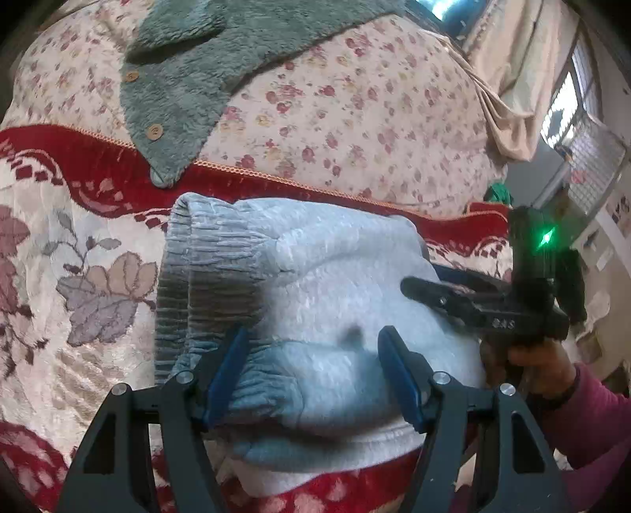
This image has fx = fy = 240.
The straight-line distance between the green-grey fuzzy cardigan at <189, 79> and the rose-print quilt at <354, 110> is 33 centimetres.
The straight-line distance between the point at <148, 356> and the point at <395, 333> is 19 centimetres.
The straight-line distance between the point at <301, 366> and the point at <404, 66> is 65 centimetres.
